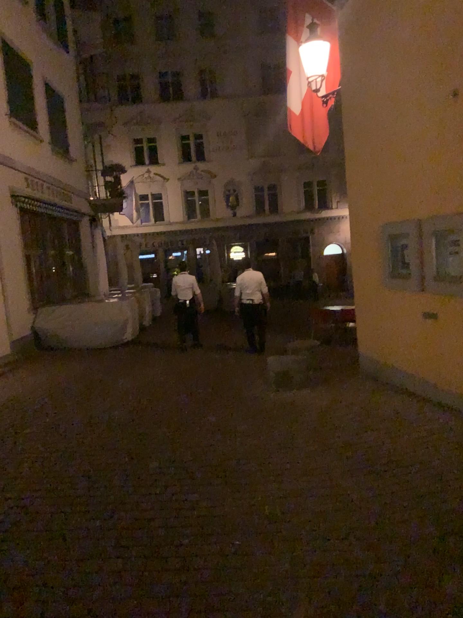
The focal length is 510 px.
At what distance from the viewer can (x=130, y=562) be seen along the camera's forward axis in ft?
8.57

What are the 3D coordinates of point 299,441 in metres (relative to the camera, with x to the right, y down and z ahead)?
(0.56, 1.15, 4.22)

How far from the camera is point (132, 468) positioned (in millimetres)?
3807

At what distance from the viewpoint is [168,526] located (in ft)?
9.66

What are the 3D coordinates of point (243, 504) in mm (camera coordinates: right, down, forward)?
(81, 1246, 3166)

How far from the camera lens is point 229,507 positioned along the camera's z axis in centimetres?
314

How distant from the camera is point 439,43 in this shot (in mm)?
4363

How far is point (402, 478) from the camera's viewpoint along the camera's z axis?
11.1ft

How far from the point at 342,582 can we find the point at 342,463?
137 centimetres

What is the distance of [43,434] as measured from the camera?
4641 mm

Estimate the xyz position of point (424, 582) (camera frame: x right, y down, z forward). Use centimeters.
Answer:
(88, 126, 232)

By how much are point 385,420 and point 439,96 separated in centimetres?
285

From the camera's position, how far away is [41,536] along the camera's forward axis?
291 cm

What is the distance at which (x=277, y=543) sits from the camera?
270 cm
